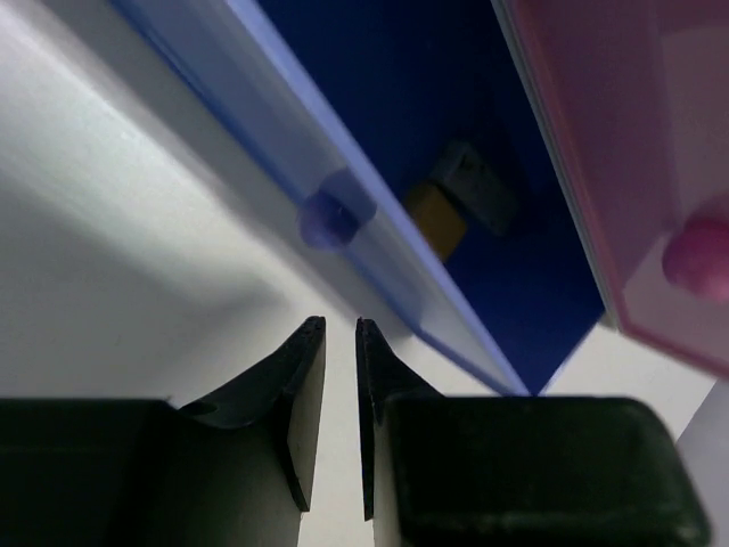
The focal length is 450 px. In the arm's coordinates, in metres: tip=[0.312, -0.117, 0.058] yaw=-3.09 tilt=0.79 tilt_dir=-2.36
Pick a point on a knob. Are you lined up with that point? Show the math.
Knob: at (330, 217)
Going straight down, the gripper lands at: (277, 285)
Offset right in the picture ≈ -0.002 m
Offset up in the picture ≈ 0.038 m
Picture right, in the arm's axes = (cos(yaw), sin(yaw)) = (cos(-3.09), sin(-3.09)) = (-0.999, -0.052)
Picture up, in the arm's axes = (-sin(yaw), cos(yaw)) = (0.052, -0.999)
Move = offset right × picture right + offset up × picture up = -0.002 × (-0.999, -0.052) + 0.038 × (0.052, -0.999) = (0.004, -0.038) m
New position = tip + move = (0.312, -0.117) + (0.004, -0.038) = (0.316, -0.155) m
Distance to move = √(0.004² + (-0.038)²) = 0.038 m
Lined up (within 0.02 m)? 0.038 ≥ 0.02, so no
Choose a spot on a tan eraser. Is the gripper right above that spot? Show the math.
Tan eraser: at (439, 219)
Going straight down, the gripper lands at: (277, 285)
Offset right in the picture ≈ 0.071 m
Offset up in the picture ≈ 0.020 m
Picture right, in the arm's axes = (cos(yaw), sin(yaw)) = (cos(-3.09), sin(-3.09)) = (-0.999, -0.052)
Picture up, in the arm's axes = (-sin(yaw), cos(yaw)) = (0.052, -0.999)
Move = offset right × picture right + offset up × picture up = 0.071 × (-0.999, -0.052) + 0.020 × (0.052, -0.999) = (-0.070, -0.024) m
New position = tip + move = (0.312, -0.117) + (-0.070, -0.024) = (0.242, -0.141) m
Distance to move = √((-0.070)² + (-0.024)²) = 0.074 m
Lined up (within 0.02 m)? 0.074 ≥ 0.02, so no
